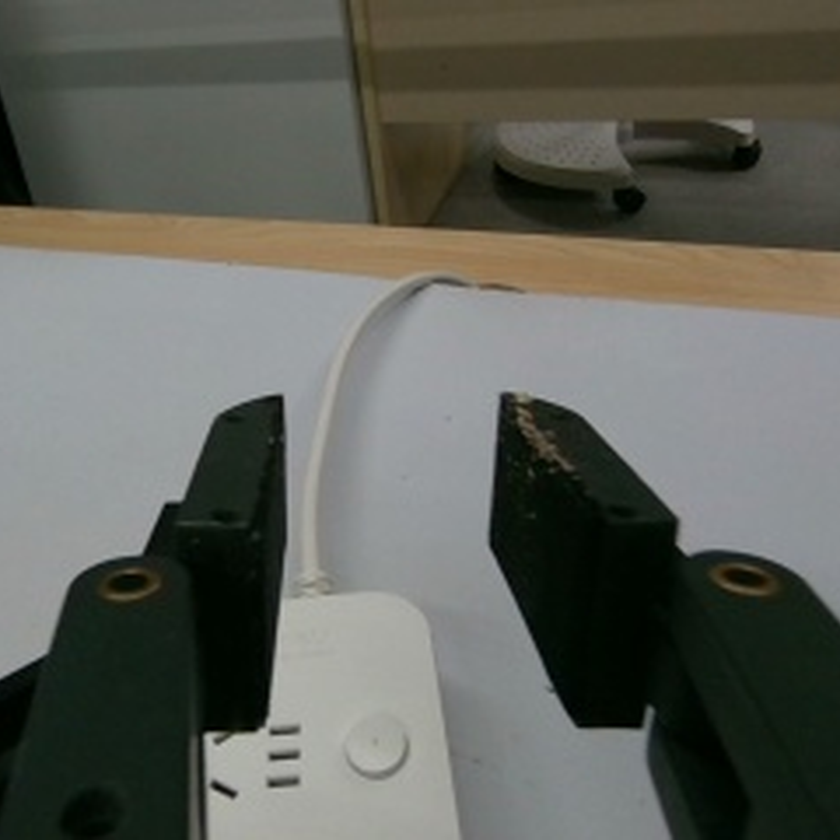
- the round button at (379, 733) aperture needed: 14 mm
- camera range to the round button at (379, 733): 178 mm
- d(the white power strip at (337, 775), the round button at (379, 733)): 13 mm
